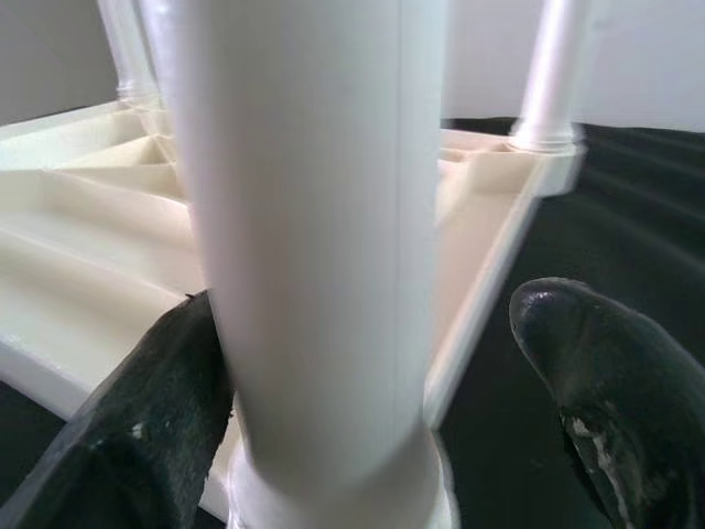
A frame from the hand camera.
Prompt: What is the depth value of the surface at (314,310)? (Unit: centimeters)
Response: 6.0 cm.

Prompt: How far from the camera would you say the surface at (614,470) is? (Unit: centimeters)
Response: 6.6 cm.

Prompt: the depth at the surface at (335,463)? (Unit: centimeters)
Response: 7.1 cm.

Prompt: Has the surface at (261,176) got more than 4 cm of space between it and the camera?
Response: Yes.

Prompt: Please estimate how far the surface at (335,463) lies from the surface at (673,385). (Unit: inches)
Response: 2.0 in.

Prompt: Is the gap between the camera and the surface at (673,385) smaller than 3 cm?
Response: No.

